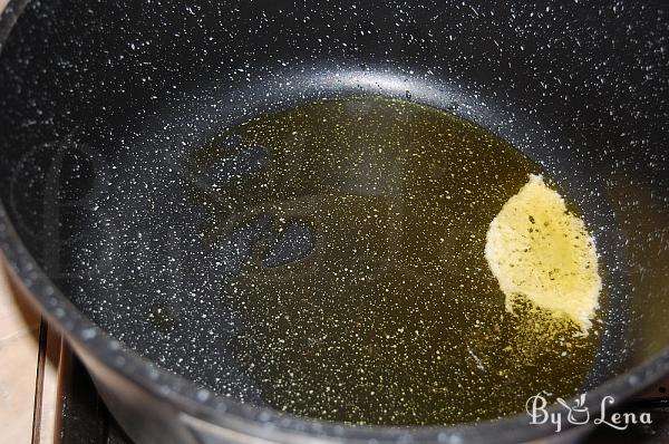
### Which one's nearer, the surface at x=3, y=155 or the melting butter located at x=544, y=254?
surface at x=3, y=155

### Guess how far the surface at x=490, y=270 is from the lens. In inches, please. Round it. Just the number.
15

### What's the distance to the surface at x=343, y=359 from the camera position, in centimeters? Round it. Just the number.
36

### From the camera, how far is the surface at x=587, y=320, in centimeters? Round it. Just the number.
38

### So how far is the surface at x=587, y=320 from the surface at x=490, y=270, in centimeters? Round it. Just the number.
3

